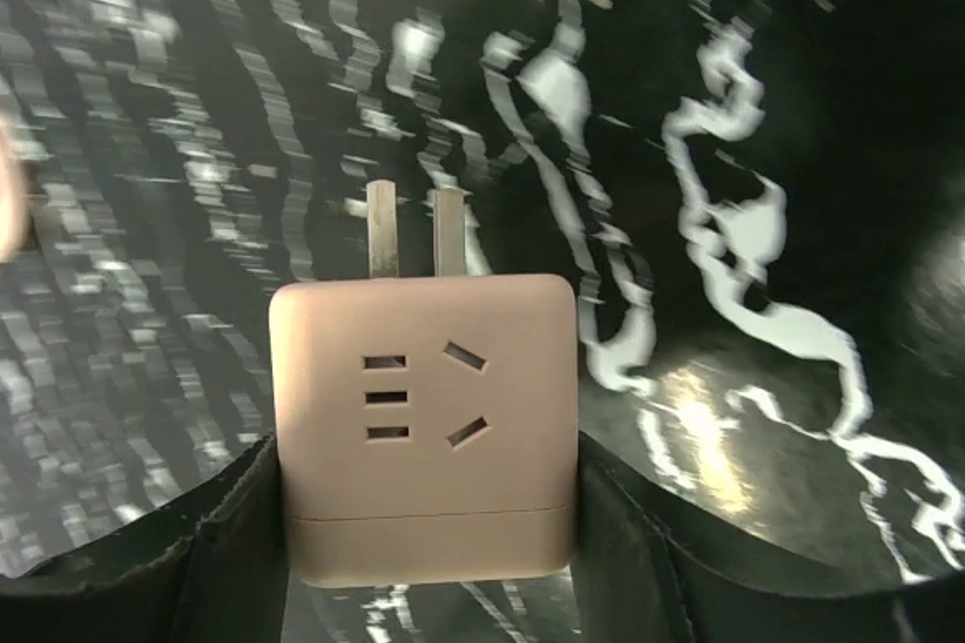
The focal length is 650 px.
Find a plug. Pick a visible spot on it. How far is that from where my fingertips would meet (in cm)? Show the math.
Where the fingertips would meet: pixel (432, 447), depth ≈ 14.9 cm
Plug: pixel (427, 389), depth ≈ 11.5 cm
Ahead = object depth - fingertip depth = 11.5 - 14.9 = -3.4 cm
Right of the fingertips ≈ 0.0 cm
Down from the fingertips ≈ -1.5 cm
Straight-line distance = sqrt(ahead^2 + right^2 + down^2) = sqrt((-3.4)^2 + 0.0^2 + (-1.5)^2) = 3.7 cm
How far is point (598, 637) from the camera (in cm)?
11.7
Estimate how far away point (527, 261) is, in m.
0.194
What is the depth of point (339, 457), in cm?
11.6
